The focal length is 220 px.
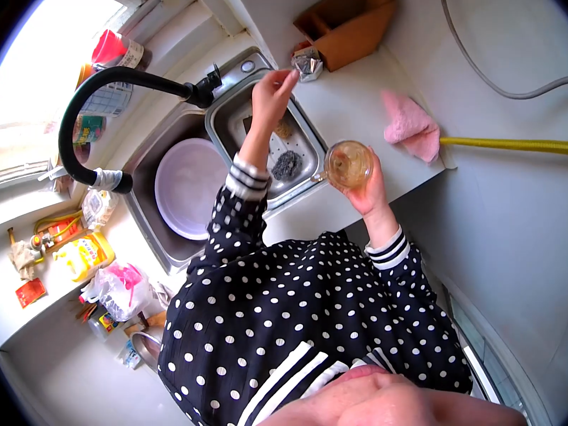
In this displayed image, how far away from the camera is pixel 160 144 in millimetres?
618

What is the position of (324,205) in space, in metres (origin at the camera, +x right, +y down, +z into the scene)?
(0.090, -0.018, 0.483)

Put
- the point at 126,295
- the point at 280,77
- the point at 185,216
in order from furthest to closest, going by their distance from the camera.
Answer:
1. the point at 185,216
2. the point at 126,295
3. the point at 280,77

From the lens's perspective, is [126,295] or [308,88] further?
[126,295]

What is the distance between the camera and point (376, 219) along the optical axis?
0.36 metres

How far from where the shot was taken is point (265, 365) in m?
0.16

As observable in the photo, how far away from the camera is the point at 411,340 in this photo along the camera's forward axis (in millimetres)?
194

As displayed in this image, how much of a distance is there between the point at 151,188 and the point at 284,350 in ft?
2.38

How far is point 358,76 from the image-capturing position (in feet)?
1.31

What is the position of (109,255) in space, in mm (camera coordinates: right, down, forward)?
(-691, 159, 638)

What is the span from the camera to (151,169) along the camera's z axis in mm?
660

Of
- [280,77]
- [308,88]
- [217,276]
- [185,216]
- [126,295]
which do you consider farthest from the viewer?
[185,216]

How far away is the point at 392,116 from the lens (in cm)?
36.8

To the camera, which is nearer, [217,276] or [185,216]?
[217,276]

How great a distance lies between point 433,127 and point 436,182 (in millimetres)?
204

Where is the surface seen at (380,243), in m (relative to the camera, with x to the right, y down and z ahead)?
(0.173, 0.054, 0.362)

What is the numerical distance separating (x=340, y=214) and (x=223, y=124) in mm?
404

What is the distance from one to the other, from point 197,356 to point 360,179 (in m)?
0.36

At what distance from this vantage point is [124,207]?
1.985 ft

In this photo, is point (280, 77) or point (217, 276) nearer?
point (217, 276)

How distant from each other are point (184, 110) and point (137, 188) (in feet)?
1.13

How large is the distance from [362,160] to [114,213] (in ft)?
2.66

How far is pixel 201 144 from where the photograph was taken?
0.70 meters
